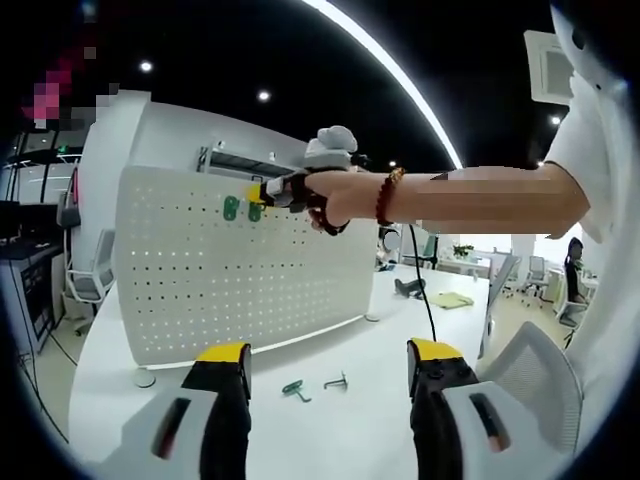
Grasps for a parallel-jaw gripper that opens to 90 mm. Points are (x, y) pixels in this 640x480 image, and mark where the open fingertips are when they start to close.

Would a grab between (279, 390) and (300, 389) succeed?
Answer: No

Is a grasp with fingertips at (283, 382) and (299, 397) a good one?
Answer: Yes

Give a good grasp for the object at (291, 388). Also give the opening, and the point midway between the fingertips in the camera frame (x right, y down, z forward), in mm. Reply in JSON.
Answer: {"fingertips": [[279, 387], [306, 391]], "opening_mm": 49, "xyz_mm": [-59, 260, 313]}

